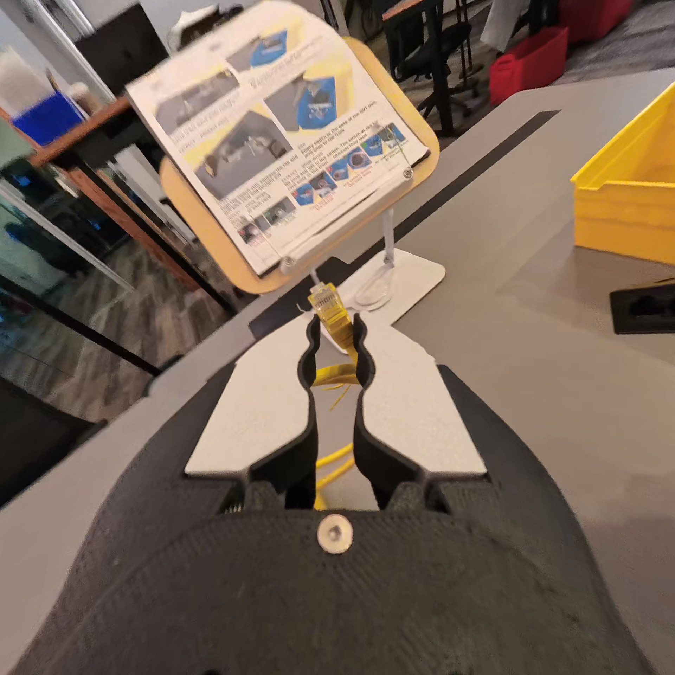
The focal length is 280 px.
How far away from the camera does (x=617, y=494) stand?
237mm

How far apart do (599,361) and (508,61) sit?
2.900m

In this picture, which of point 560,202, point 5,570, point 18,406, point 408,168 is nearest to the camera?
point 408,168

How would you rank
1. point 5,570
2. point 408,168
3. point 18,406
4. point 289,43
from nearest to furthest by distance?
point 408,168 < point 289,43 < point 5,570 < point 18,406

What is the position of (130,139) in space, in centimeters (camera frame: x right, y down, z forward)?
(-90.7, -86.7, 123.9)

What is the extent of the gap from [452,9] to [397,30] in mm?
4536

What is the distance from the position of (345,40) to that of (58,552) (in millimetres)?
909

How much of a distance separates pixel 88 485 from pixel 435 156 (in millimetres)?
829

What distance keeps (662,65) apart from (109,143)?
3.130 m

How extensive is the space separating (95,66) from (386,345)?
6.113 feet

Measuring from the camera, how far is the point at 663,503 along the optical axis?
224 millimetres

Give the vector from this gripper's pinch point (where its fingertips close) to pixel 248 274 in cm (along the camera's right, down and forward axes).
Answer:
(-11.8, -7.4, 23.4)

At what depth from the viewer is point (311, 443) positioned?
0.074m

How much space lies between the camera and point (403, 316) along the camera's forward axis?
460mm

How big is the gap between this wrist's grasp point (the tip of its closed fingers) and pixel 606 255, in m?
0.432

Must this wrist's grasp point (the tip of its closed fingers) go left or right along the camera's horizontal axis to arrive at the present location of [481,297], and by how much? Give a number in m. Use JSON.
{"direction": "right", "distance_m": 0.212}

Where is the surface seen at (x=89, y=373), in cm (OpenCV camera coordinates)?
(-227.5, 33.0, 259.4)

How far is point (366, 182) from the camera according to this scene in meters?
0.377

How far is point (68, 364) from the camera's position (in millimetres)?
2943

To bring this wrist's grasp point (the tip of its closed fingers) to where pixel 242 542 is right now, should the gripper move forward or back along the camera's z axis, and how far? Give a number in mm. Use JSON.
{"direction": "back", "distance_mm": 95}

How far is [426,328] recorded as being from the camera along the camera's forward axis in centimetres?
42.6

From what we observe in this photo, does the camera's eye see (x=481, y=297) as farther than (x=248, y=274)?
Yes

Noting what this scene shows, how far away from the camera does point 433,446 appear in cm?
6.8

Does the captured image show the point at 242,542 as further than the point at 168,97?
No

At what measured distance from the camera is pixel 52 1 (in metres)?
2.641

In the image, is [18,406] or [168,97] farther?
[18,406]

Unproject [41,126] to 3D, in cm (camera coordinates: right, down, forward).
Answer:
(-113.6, -81.1, 108.6)
